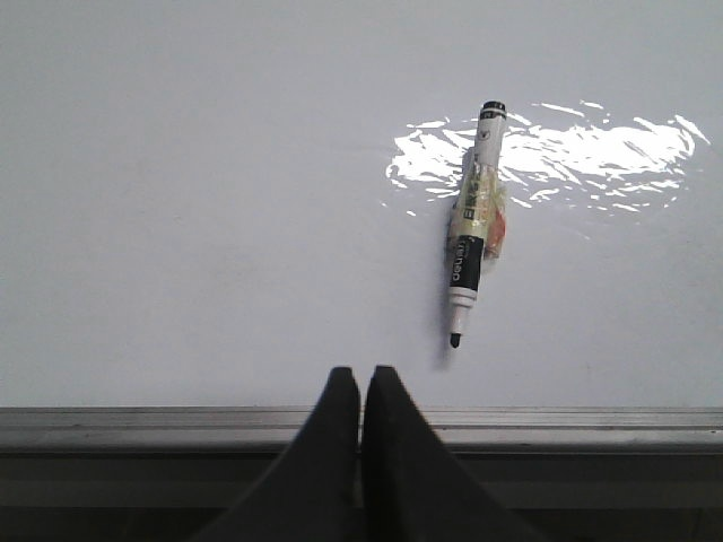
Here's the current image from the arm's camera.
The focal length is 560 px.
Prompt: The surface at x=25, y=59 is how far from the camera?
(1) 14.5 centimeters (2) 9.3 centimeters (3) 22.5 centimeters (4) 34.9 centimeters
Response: (4) 34.9 centimeters

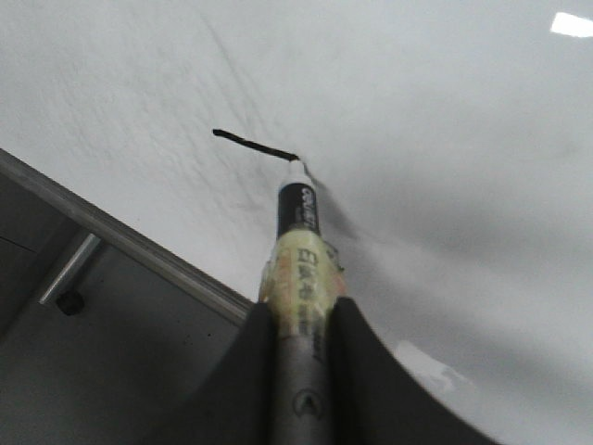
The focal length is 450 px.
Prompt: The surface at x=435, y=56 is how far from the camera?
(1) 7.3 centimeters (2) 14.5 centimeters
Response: (2) 14.5 centimeters

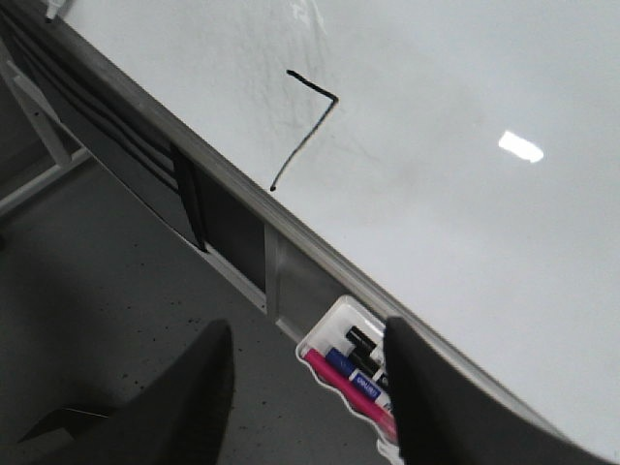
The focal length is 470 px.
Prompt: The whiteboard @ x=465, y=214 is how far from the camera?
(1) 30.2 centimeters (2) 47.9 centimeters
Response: (1) 30.2 centimeters

